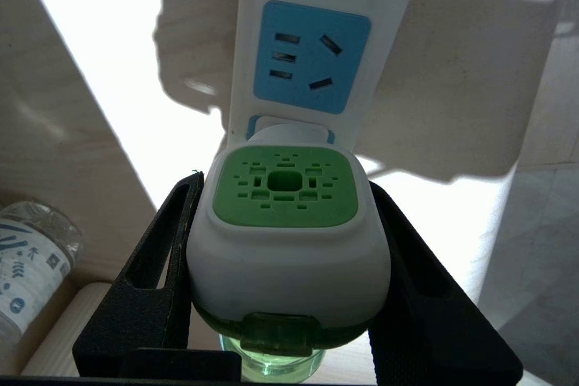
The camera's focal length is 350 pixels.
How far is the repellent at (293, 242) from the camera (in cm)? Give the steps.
True span ≈ 5.1 cm
Endpoints: (198, 312), (369, 188)
Apparent span = √((369 − 198)² + (312 − 188)²) = 211 px
Distance from the camera = focal length × true span ÷ apparent span = 350 × 5.1 ÷ 211 = 8.5 cm
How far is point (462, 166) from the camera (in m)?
0.161
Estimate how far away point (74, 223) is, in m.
0.276
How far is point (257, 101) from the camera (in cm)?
12.0
